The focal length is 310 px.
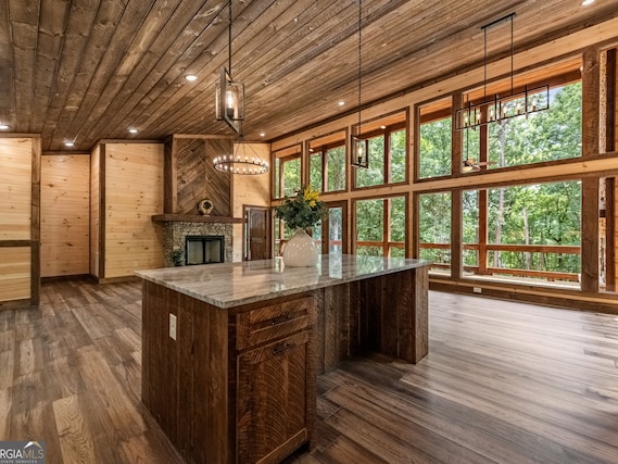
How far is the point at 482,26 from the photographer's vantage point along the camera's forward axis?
388 cm

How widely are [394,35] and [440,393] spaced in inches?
159

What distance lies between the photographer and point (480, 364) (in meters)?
2.61

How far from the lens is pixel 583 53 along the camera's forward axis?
14.1 ft

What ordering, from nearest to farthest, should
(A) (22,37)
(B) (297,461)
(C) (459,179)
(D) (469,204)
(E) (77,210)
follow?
1. (B) (297,461)
2. (A) (22,37)
3. (C) (459,179)
4. (D) (469,204)
5. (E) (77,210)

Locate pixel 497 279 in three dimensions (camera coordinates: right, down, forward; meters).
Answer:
(3.44, 0.87, 5.41)

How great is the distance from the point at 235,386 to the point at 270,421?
0.30 m

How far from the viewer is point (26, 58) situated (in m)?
3.39

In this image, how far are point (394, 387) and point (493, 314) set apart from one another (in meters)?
2.68

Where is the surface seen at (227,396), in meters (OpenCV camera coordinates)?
(-0.34, 0.69, 1.32)

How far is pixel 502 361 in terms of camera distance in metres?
2.66

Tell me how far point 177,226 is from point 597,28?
8296 millimetres

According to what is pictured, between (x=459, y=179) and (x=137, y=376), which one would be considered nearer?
(x=137, y=376)

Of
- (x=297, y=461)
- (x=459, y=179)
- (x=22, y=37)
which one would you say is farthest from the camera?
(x=459, y=179)

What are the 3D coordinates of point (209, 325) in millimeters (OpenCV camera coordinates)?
(-448, 423, 1418)

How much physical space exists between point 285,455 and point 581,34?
6.19m

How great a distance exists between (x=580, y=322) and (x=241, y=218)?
7163 millimetres

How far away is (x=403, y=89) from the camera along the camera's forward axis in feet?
20.4

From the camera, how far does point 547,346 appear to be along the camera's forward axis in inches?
117

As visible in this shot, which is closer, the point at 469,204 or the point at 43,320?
the point at 43,320

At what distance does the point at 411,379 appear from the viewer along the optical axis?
7.84 feet

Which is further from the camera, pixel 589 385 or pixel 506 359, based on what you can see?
pixel 506 359

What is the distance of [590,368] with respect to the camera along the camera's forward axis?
246 centimetres
